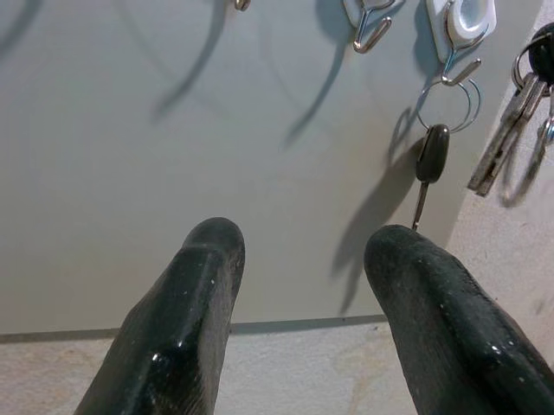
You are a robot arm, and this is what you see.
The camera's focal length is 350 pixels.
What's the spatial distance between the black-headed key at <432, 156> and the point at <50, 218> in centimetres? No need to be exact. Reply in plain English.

The vector from the black-headed key at <432, 156> to the point at <50, 218> has a length of 20 centimeters.

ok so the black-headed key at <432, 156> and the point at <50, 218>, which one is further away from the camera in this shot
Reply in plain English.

Of the black-headed key at <432, 156> and the point at <50, 218>, the more distant from the viewpoint is the black-headed key at <432, 156>.

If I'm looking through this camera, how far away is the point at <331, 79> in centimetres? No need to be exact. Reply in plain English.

The distance from the camera to the point at <331, 79> is 18 centimeters.

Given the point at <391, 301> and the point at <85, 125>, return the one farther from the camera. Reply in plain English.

For the point at <391, 301> versus the point at <85, 125>, the deeper object is the point at <85, 125>.

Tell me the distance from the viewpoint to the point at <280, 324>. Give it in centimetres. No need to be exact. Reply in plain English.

In this image, the depth of the point at <280, 324> is roughly 23 centimeters.

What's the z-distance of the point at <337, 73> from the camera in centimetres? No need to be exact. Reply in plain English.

The photo places the point at <337, 73> at a depth of 18 centimeters.

